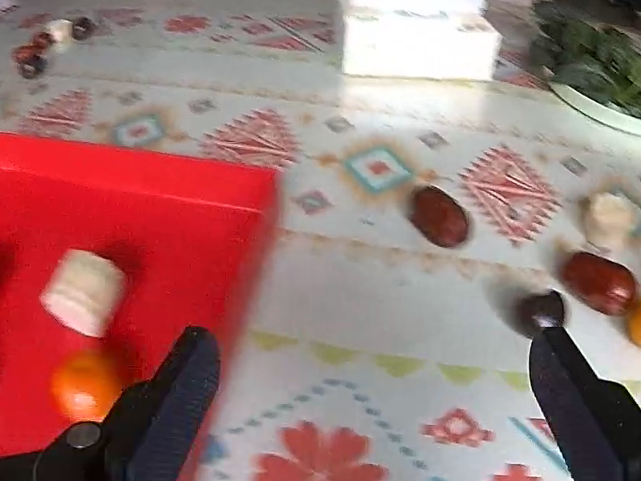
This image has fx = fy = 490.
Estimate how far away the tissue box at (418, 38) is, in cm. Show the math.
Actual span ≈ 5.7 cm
Edge pixels: (412, 77), (422, 14)
Span in the image = √((422 − 412)² + (77 − 14)²) = 64 px
Distance from the camera = focal length × actual span / span in the image = 490 × 5.7 / 64 = 43.6 cm
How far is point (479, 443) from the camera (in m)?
0.201
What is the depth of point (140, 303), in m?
0.233
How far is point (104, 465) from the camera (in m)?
0.070
